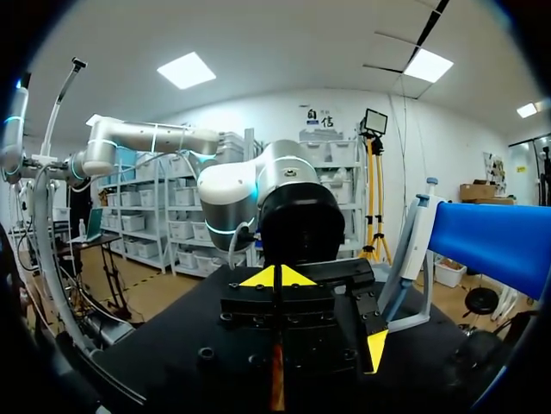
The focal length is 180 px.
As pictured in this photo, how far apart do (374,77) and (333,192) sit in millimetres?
1787

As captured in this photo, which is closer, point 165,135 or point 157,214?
point 165,135

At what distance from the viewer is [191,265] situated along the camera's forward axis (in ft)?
6.788

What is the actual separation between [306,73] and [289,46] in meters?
0.574

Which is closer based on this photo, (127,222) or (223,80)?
(223,80)

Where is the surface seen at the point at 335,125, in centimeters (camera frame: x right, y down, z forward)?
(76.1, -103.5, 223.9)

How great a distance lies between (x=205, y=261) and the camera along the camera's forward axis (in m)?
1.960

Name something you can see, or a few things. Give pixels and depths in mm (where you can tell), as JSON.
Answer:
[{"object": "pipette", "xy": [413, 242], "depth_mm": 189}, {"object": "blue stand", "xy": [491, 242]}]

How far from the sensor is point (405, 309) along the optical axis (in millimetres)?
308

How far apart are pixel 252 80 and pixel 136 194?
2.601 m

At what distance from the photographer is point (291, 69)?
184.2cm

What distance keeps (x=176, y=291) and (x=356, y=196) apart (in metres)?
2.416

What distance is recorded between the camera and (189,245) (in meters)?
2.411

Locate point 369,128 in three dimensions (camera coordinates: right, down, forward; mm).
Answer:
(828, -673, 1420)

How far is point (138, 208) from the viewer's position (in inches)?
84.09

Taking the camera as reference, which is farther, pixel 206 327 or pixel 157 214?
pixel 157 214

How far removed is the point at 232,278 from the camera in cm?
59.2

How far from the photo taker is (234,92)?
91.63 inches
